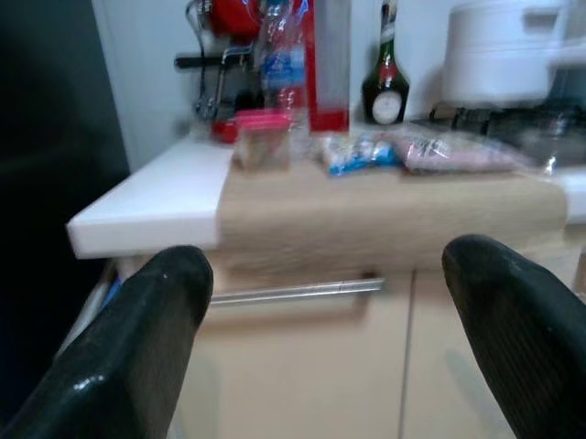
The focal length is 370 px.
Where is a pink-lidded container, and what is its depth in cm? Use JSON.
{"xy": [263, 128], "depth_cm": 42.6}
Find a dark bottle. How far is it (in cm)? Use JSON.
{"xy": [385, 87], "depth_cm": 72.4}
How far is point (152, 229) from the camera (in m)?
0.328
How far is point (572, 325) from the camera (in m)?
0.061
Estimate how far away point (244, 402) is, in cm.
43.1
